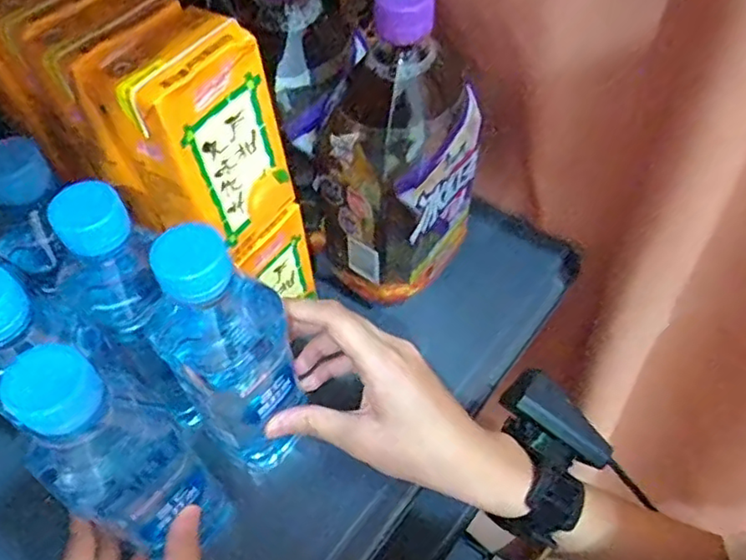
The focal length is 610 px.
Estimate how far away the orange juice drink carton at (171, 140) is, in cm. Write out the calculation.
Opposite edges: (154, 11), (255, 240)
Physical span ~ 12.6 cm
Span in the image = sqrt((255 - 154)**2 + (240 - 11)**2) = 250 px
Distance from the camera = focal length * physical span / span in the image = 610 * 12.6 / 250 = 30.7 cm
